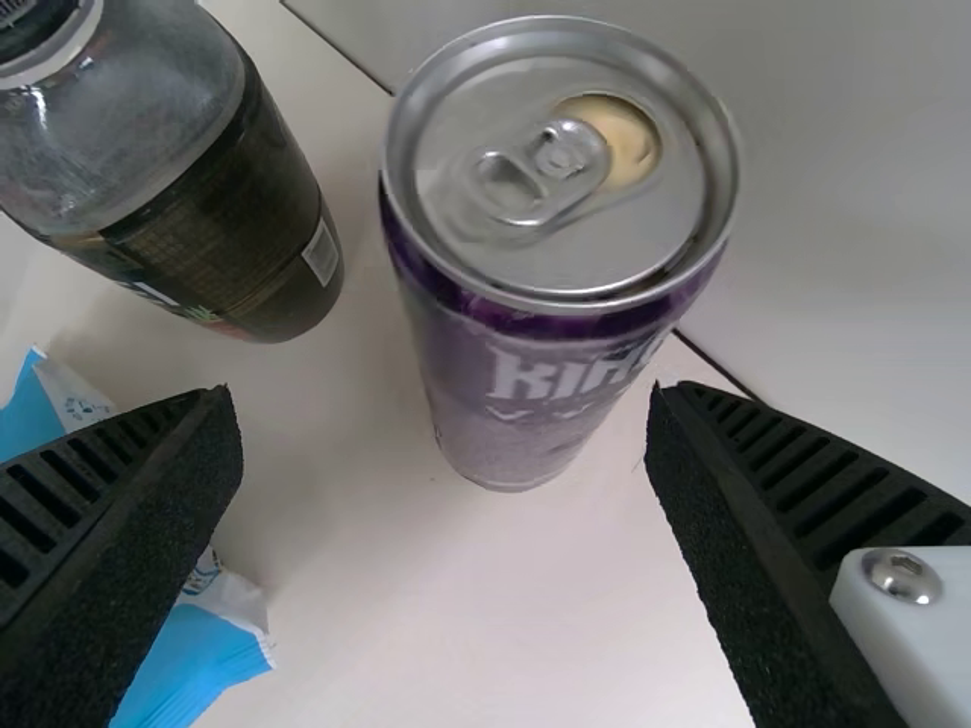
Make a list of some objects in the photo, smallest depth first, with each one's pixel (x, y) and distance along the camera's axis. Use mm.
1. dark plastic bottle: [140, 143], 122 mm
2. blue white plastic wrapper: [214, 639], 180 mm

